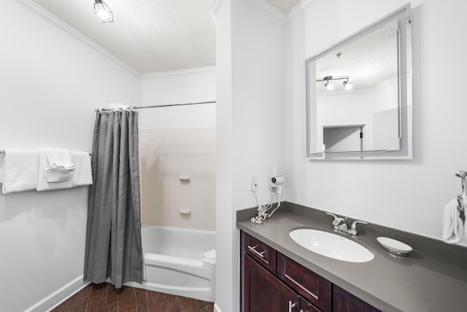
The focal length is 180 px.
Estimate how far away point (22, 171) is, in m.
1.352
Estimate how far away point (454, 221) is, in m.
0.655
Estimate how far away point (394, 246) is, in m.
0.869
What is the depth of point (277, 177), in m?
1.456
